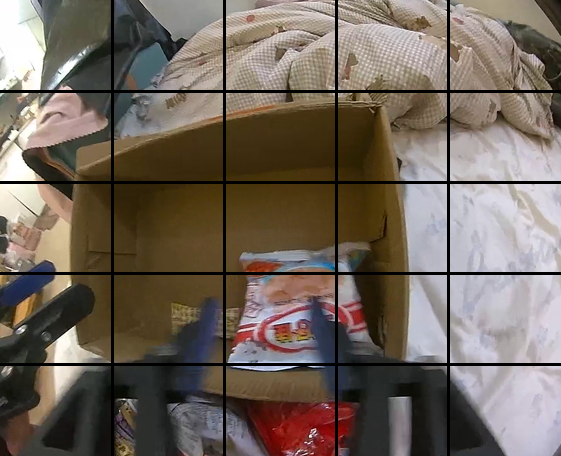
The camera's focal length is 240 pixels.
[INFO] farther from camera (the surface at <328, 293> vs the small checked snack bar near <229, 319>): small checked snack bar near <229, 319>
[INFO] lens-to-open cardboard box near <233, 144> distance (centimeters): 19
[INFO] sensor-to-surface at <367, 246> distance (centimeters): 20
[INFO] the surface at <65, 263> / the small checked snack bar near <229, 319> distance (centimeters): 155
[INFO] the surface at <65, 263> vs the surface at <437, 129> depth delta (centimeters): 76
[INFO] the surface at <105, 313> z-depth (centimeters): 20
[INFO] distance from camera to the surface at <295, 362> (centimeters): 16
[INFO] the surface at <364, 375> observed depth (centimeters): 7
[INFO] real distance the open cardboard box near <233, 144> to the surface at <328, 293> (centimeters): 14
